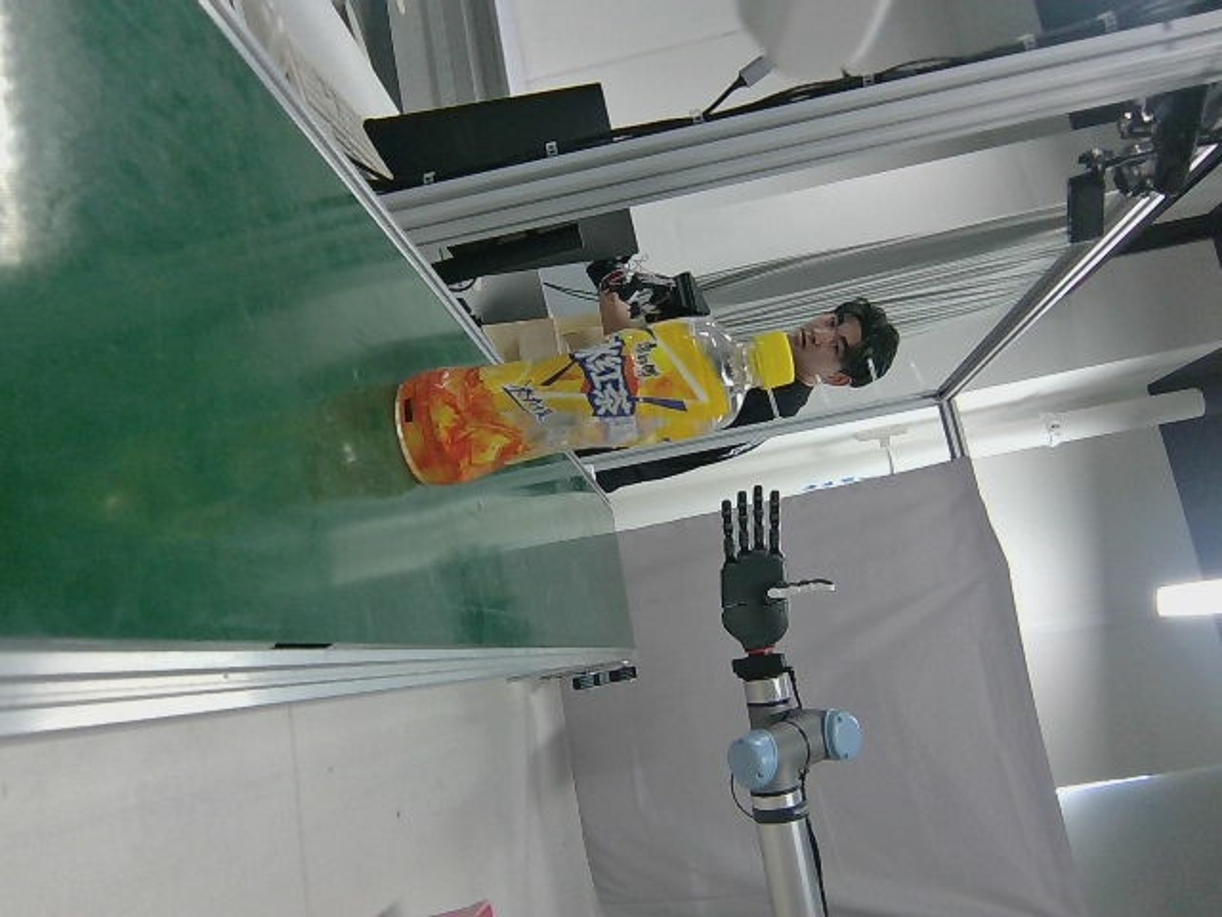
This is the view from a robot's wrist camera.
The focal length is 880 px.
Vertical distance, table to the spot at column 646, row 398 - 13.7 cm.
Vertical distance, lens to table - 14.9 cm.
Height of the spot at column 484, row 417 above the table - 4.8 cm.
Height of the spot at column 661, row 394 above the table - 14.5 cm.
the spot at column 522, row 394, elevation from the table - 7.1 cm.
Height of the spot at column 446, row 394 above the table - 3.1 cm.
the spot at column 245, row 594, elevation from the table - 0.0 cm.
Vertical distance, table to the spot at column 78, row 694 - 0.0 cm.
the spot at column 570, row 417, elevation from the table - 9.4 cm.
